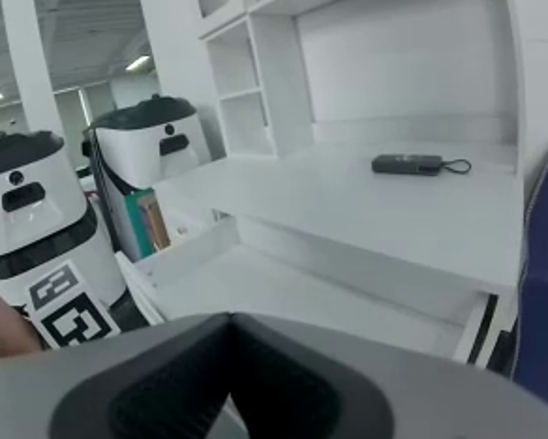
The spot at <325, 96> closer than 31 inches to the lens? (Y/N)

N.

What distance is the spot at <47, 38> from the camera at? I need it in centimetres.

257.4 centimetres.

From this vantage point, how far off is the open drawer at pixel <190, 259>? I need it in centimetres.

66.4 centimetres.

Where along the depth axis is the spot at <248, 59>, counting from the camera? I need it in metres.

1.130 metres.

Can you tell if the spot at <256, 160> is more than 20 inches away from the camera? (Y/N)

Y.

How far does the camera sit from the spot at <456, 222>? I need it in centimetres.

44.0 centimetres.

